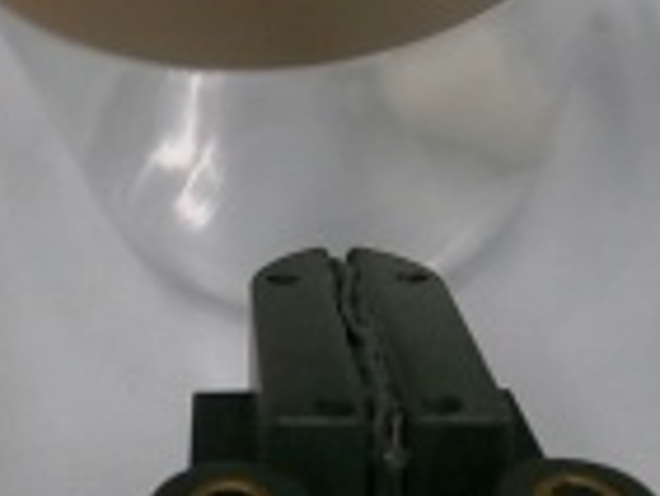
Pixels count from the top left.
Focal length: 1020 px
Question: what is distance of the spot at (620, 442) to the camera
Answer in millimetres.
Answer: About 156 millimetres

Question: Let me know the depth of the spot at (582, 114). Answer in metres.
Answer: About 0.178 metres

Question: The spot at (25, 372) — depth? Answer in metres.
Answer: About 0.165 metres

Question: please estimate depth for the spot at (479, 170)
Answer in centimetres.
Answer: About 17.4 centimetres

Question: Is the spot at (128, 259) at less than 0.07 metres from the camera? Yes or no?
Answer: No

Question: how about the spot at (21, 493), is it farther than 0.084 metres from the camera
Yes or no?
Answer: Yes

